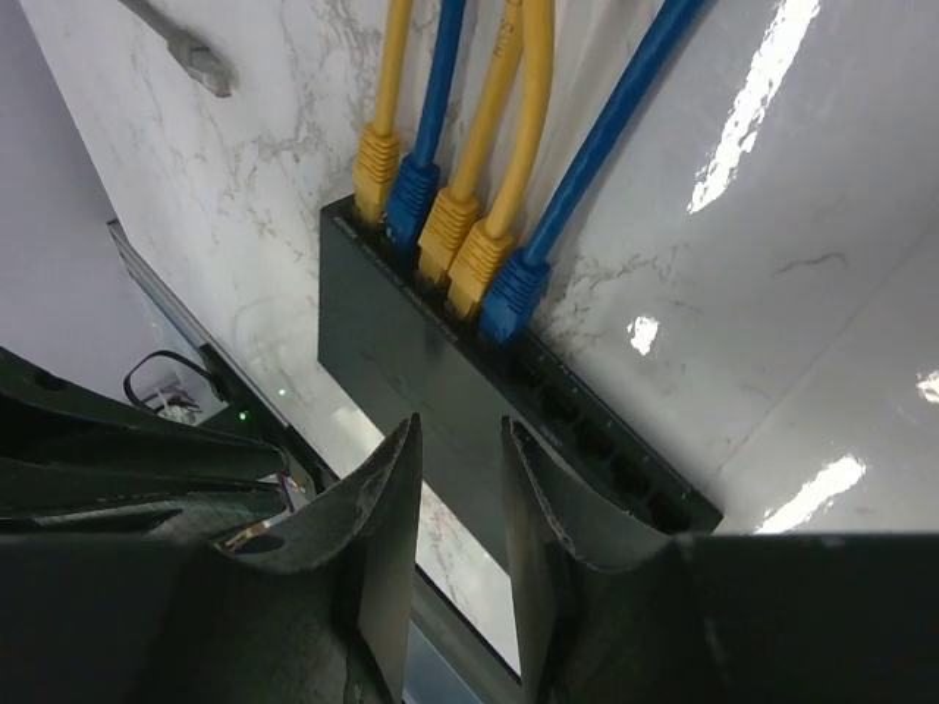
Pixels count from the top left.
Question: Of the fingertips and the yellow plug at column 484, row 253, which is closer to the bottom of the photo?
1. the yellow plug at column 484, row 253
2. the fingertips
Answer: 2

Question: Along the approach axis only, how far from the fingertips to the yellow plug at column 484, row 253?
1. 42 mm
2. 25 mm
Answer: 1

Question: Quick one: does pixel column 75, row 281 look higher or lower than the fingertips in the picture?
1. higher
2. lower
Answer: 1

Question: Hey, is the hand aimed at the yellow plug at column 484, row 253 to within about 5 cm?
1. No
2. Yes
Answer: 2

